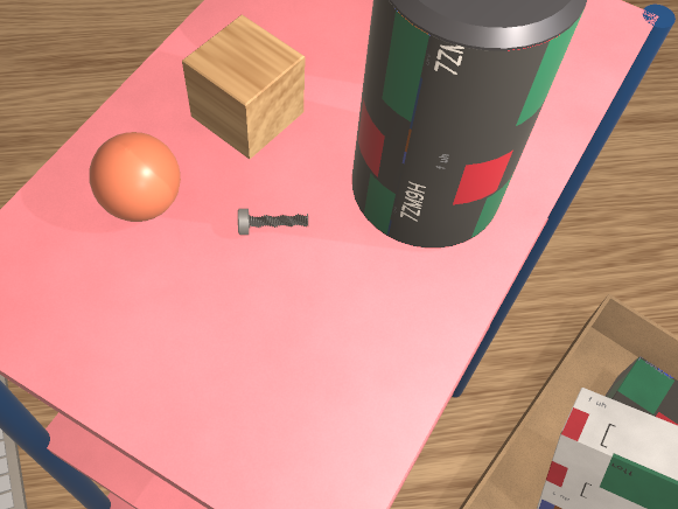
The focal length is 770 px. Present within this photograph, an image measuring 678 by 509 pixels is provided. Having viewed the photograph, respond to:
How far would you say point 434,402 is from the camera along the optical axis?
29.7 cm

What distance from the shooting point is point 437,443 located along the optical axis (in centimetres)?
85.9

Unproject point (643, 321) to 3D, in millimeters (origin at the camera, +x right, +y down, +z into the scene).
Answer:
(341, 75, 872)

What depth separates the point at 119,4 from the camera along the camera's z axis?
1.174 metres

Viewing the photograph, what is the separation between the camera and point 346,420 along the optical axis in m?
0.291

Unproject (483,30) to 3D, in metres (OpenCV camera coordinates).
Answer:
(0.042, -0.065, 0.228)

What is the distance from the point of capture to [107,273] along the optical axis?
0.317 m

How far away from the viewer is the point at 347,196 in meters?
0.343

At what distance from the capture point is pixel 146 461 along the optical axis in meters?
0.279

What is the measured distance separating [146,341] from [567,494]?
57.8 centimetres

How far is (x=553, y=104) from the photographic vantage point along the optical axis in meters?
0.377

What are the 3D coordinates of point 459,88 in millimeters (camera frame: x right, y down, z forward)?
(37, -52, 245)

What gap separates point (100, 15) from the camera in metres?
1.160
